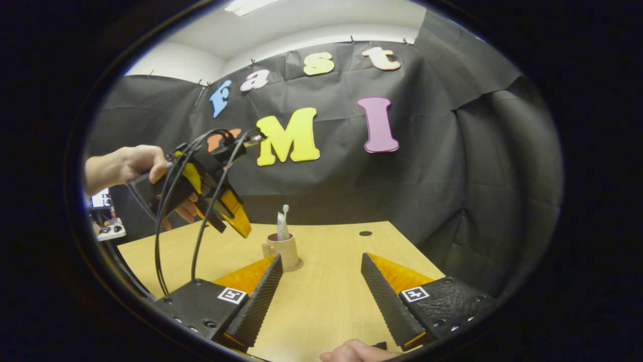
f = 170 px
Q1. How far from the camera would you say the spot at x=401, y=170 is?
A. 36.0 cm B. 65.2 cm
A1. B

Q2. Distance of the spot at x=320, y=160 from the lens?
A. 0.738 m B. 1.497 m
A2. A

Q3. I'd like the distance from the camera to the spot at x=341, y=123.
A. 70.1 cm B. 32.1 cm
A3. A

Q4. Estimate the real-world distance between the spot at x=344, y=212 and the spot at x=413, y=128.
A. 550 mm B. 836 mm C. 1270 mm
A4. A

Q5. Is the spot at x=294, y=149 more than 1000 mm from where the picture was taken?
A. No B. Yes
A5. A

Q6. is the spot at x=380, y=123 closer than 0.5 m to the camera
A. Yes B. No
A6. B

